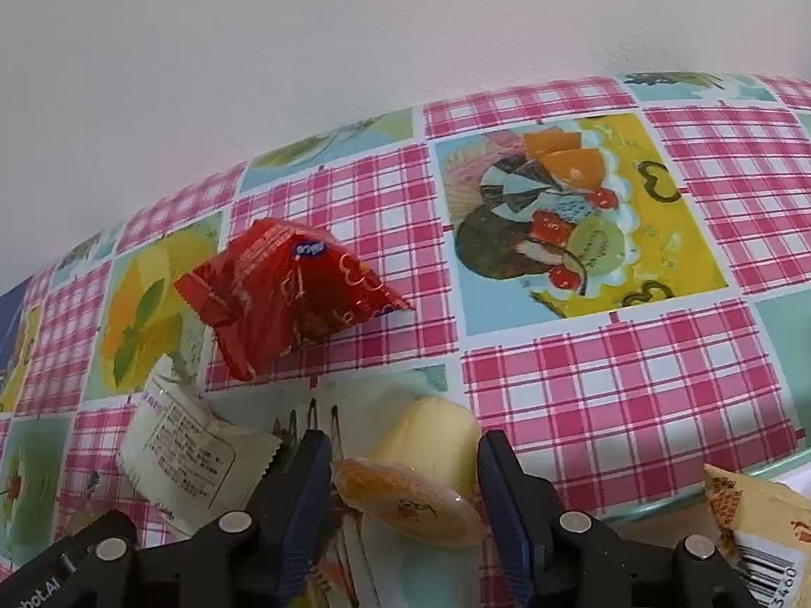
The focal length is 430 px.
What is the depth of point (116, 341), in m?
0.238
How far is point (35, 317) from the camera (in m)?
0.310
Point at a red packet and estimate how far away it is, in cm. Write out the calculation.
Position in the image: (285, 286)
Endpoints: (218, 340), (350, 253)
Size in pixels = sqrt((350 - 218)^2 + (340 - 253)^2) = 158 px
Actual size: about 5.9 cm
Distance from the camera = focal length * actual size / size in pixels = 430 * 5.9 / 158 = 16.1 cm
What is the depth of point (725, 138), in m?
0.169
